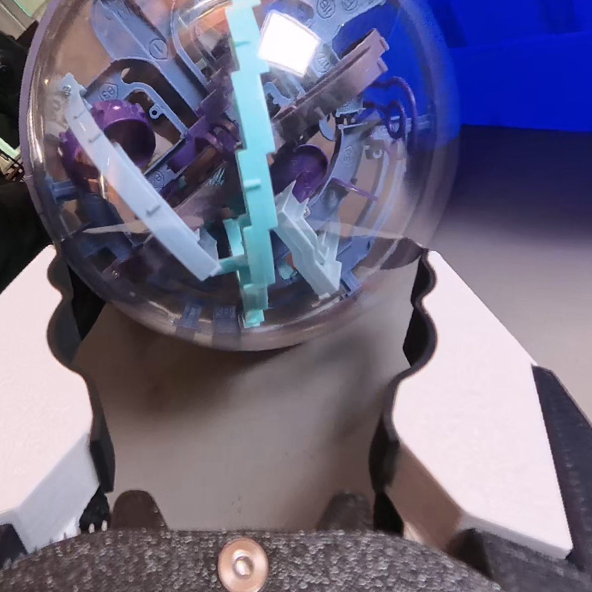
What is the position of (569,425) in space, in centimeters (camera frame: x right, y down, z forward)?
(4.6, 2.2, 7.9)

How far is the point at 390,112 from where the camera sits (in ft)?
0.41

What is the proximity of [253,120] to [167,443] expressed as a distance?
178 millimetres

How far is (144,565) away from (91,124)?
0.341 feet

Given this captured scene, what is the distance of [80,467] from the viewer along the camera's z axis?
0.07 meters

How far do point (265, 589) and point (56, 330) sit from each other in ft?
0.22

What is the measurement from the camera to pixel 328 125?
0.395 ft

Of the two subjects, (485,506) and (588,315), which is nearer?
(485,506)

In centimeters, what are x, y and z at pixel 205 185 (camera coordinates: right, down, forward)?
(-2.7, -3.2, 11.6)

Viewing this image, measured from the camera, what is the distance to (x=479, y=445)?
0.07 m

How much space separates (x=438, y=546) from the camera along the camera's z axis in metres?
0.07

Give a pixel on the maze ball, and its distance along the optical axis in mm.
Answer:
(235,123), 112 mm

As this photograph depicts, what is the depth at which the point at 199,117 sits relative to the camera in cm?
11.4

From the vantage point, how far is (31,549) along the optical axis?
59 millimetres

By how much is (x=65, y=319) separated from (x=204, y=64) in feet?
0.26

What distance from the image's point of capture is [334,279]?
127 millimetres
